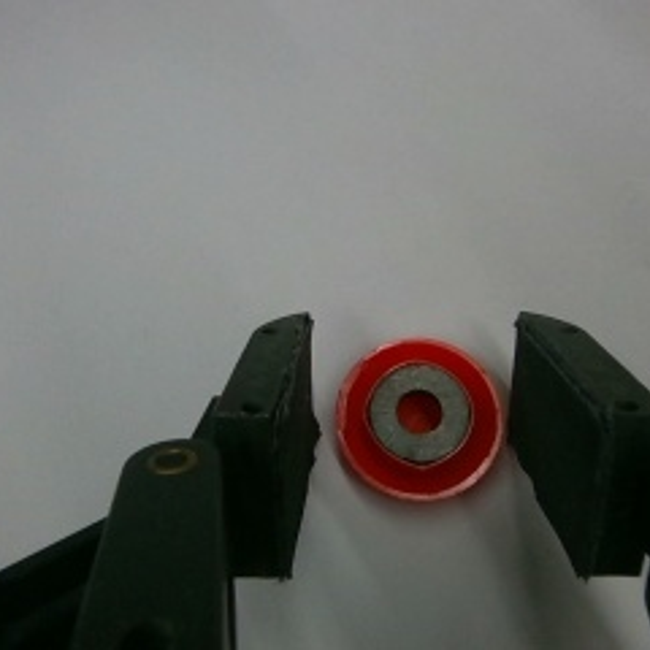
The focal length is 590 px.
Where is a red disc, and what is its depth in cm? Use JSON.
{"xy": [418, 480], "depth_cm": 10.0}
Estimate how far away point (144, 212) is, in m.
0.13
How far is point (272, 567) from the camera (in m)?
0.07
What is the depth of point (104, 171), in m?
0.14
